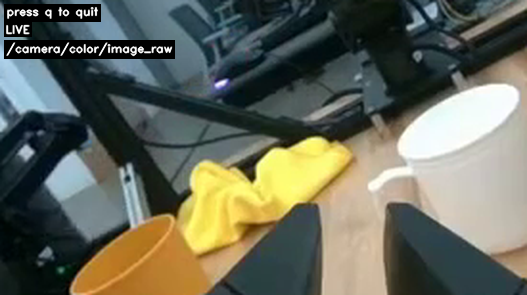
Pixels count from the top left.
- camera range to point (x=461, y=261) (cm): 8.1
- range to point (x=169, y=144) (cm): 87.8
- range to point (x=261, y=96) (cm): 122.6
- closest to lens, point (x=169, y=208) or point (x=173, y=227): point (x=173, y=227)
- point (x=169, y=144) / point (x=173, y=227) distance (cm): 44.5
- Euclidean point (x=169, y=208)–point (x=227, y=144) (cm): 13.9
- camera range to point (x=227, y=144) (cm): 93.6
